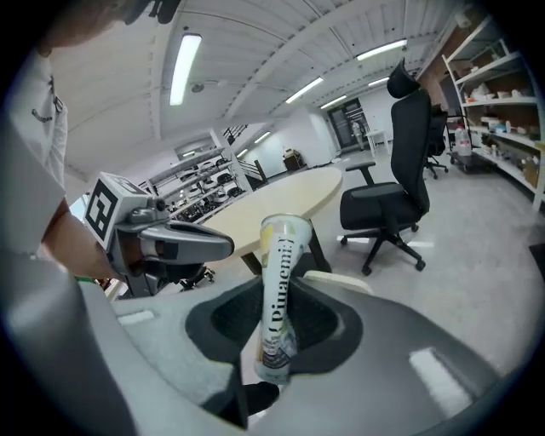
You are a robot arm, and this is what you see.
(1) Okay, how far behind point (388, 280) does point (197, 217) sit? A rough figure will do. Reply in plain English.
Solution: About 6 feet further away.
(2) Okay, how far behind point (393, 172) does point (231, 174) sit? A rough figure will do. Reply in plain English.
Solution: About 7 feet further away.
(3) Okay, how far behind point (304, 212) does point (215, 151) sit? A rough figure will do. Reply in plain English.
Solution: About 7 feet further away.
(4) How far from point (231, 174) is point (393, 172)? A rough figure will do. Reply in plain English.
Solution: The distance is about 9 feet.
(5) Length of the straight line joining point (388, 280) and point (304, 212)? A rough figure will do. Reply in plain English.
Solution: They're about 3 feet apart.
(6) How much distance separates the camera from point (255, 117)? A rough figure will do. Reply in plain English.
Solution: The camera is 12 feet from point (255, 117).
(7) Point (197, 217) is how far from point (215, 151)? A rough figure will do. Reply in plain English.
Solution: Looks like 5 feet.
